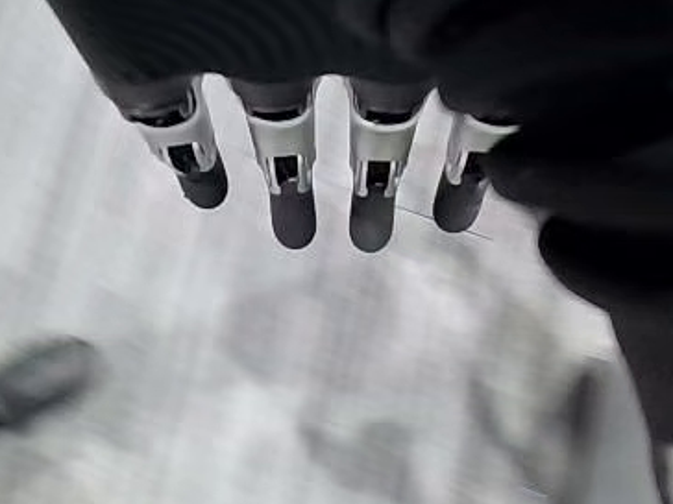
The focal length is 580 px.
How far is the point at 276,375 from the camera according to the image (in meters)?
0.59

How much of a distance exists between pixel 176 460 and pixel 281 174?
47.7cm

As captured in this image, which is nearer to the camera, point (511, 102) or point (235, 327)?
point (511, 102)

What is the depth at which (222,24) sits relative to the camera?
0.08 m

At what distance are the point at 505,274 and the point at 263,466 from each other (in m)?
0.35

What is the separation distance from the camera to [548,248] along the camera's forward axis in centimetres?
8.5

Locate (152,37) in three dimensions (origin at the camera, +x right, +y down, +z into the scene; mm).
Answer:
(-26, -30, 86)

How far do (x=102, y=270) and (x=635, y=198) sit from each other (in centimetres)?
56.5

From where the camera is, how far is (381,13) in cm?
6.9

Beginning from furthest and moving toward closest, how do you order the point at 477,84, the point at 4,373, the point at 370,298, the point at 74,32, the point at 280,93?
the point at 370,298 → the point at 4,373 → the point at 280,93 → the point at 74,32 → the point at 477,84

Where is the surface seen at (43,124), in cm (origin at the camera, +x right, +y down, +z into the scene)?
(-27.8, -11.9, 57.1)

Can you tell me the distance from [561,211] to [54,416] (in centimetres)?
56.9

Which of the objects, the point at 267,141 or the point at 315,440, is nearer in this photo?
the point at 267,141

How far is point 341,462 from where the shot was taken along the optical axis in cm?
59.7

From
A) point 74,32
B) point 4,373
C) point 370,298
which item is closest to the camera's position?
point 74,32

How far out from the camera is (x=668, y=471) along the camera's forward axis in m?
0.09

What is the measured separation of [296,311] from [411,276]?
0.451 ft

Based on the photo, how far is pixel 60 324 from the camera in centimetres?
54.7

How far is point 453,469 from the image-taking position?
627mm

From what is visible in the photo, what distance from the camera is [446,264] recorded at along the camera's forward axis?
664mm

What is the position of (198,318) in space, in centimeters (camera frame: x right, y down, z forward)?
(-13.9, 6.8, 58.3)

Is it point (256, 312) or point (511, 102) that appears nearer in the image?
point (511, 102)

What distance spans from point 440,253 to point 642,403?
0.58 meters
